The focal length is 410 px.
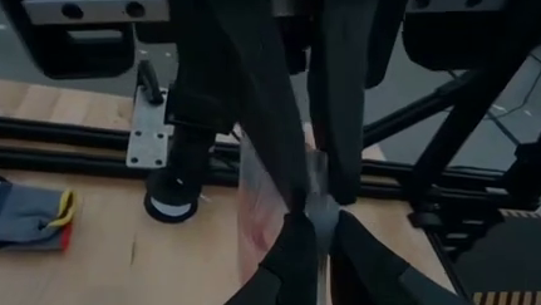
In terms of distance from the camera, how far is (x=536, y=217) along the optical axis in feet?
6.326

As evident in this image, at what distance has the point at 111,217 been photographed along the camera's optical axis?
482mm

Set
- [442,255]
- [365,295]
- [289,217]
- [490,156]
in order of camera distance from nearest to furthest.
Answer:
1. [365,295]
2. [289,217]
3. [442,255]
4. [490,156]

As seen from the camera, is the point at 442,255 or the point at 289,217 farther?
the point at 442,255

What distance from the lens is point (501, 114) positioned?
276.9 centimetres

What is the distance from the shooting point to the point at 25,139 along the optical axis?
1.736ft

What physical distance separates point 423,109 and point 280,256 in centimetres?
50.5

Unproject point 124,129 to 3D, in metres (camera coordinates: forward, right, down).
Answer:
(0.600, -0.211, -0.033)

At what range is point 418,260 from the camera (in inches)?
22.23

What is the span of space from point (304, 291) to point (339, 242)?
24mm

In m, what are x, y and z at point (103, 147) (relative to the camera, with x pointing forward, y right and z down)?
(0.556, -0.224, -0.006)

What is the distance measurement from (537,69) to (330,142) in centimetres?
451.8

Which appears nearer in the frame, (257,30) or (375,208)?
(257,30)

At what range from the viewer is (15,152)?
497mm

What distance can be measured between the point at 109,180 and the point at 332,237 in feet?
1.594

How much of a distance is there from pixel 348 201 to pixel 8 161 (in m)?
0.511

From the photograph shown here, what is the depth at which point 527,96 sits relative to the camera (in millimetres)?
3211

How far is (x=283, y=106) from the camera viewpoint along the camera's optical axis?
0.329 ft

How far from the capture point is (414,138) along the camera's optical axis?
177.7 centimetres

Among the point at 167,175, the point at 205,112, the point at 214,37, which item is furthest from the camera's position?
the point at 167,175

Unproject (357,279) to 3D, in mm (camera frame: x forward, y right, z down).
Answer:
(72, 16, 23)

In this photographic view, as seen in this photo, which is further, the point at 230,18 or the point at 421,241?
the point at 421,241

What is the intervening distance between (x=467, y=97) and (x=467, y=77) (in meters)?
0.027
